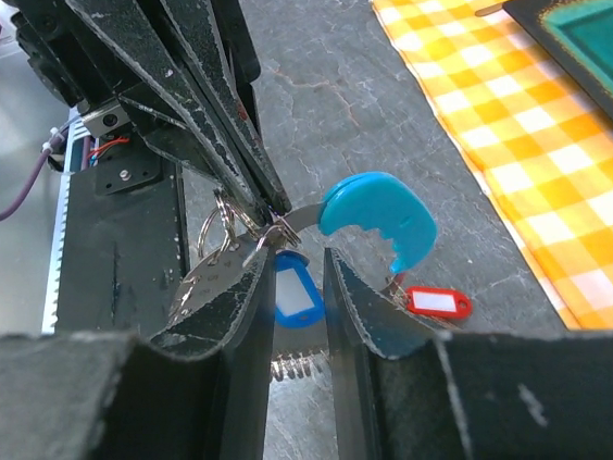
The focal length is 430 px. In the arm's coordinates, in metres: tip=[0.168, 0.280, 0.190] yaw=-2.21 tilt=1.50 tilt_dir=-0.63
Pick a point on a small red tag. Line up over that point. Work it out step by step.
Small red tag: at (427, 301)
Where the gripper would land: (300, 259)
Offset right in the image ≈ 0.058 m
Offset up in the image ≈ 0.042 m, ignoring height (the point only appears below the landing spot because of the viewpoint)
Image right, in the arm's axes = (cos(yaw), sin(yaw)) = (cos(-2.21), sin(-2.21)) = (-0.597, -0.803)
Image up, in the arm's axes = (-sin(yaw), cos(yaw)) = (0.803, -0.597)
Move = offset right × image right + offset up × image up = 0.058 × (-0.597, -0.803) + 0.042 × (0.803, -0.597) = (-0.001, -0.072) m
Goal = tip + move = (0.168, 0.280) + (-0.001, -0.072) = (0.167, 0.208) m
Distance to move = √((-0.001)² + (-0.072)²) = 0.072 m
Lined up already (within 0.02 m)? 0.072 ≥ 0.02, so no
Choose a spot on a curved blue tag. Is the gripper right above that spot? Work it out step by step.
Curved blue tag: at (371, 199)
Where the gripper would land: (300, 259)
Offset right in the image ≈ 0.027 m
Offset up in the image ≈ 0.025 m
Image right, in the arm's axes = (cos(yaw), sin(yaw)) = (cos(-2.21), sin(-2.21)) = (-0.597, -0.803)
Image up, in the arm's axes = (-sin(yaw), cos(yaw)) = (0.803, -0.597)
Move = offset right × image right + offset up × image up = 0.027 × (-0.597, -0.803) + 0.025 × (0.803, -0.597) = (0.004, -0.037) m
Goal = tip + move = (0.168, 0.280) + (0.004, -0.037) = (0.172, 0.243) m
Distance to move = √(0.004² + (-0.037)²) = 0.037 m
Lined up (within 0.02 m)? 0.037 ≥ 0.02, so no
